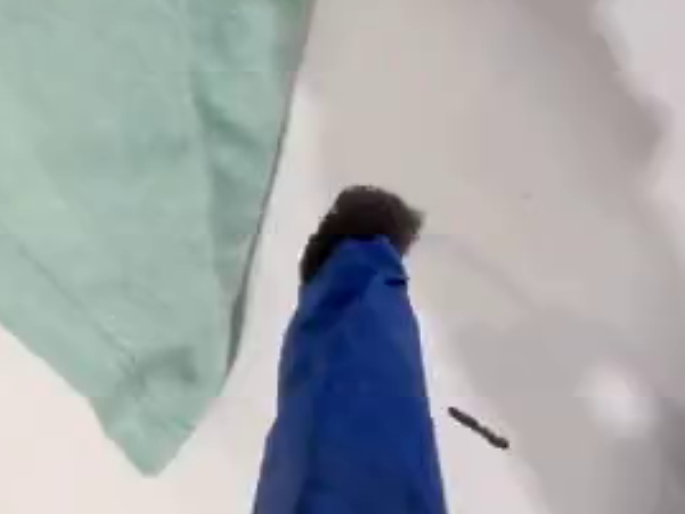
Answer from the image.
- camera range to point [113, 159]: 29.0 centimetres
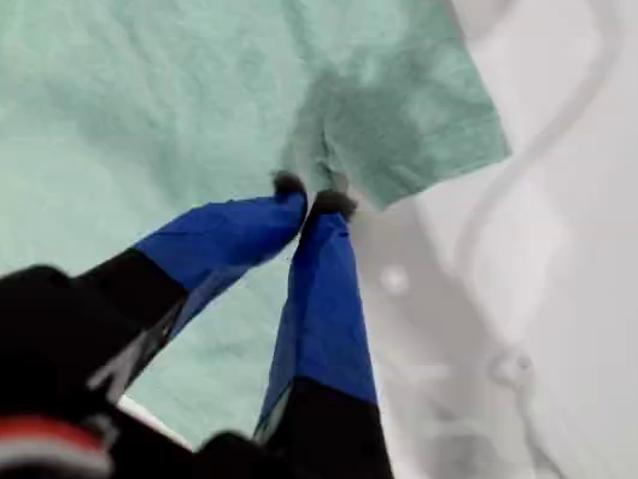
- camera range to point [444, 345]: 29.8 centimetres
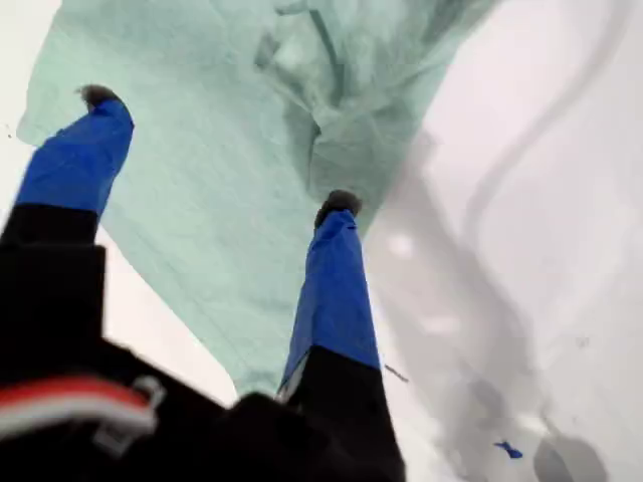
- camera range to point [404, 287]: 26.8 centimetres
